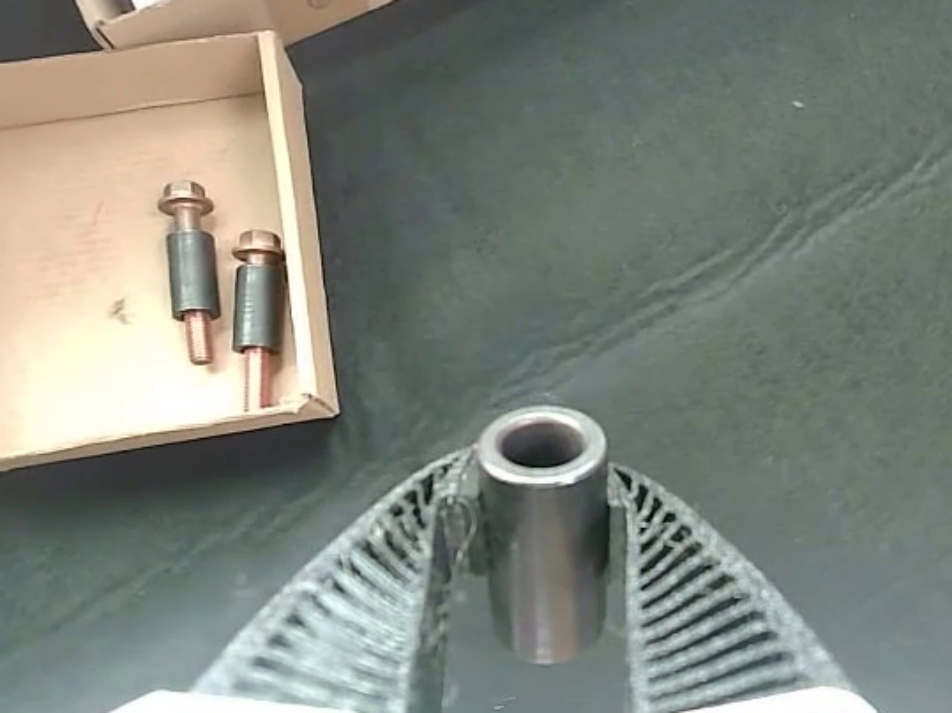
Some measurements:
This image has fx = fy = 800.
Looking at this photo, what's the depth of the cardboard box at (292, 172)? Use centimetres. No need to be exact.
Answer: Looks like 31 centimetres.
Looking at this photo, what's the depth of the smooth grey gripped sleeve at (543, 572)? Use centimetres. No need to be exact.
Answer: Looks like 12 centimetres.
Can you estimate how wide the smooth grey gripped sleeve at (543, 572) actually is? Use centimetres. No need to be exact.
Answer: My estimate is 2 centimetres.
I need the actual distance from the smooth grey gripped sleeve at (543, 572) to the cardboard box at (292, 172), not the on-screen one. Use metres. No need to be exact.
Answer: ~0.24 metres
